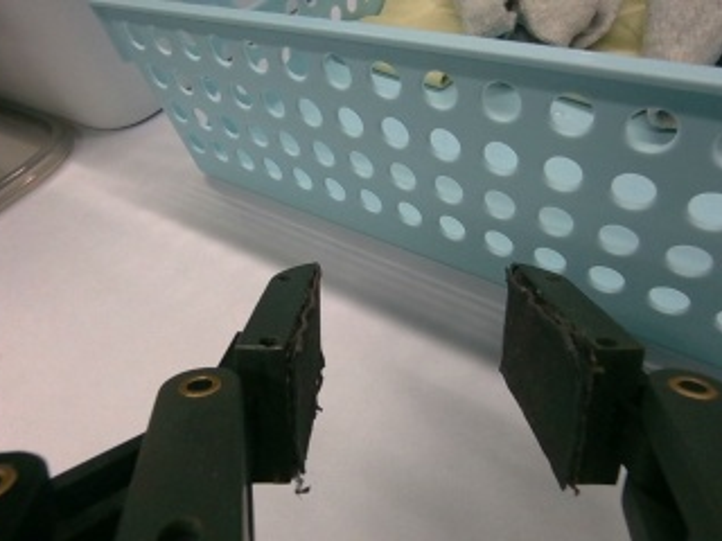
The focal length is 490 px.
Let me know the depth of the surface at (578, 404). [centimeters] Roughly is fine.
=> The camera is 7 centimeters from the surface at (578, 404).
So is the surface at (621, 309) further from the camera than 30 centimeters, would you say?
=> No
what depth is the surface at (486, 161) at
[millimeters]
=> The camera is 120 millimeters from the surface at (486, 161).
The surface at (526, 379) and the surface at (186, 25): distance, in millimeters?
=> 137 millimeters or so.
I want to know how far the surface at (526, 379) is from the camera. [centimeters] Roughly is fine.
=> The surface at (526, 379) sits about 9 centimeters away.
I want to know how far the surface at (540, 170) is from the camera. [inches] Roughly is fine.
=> Somewhere near 4 inches.
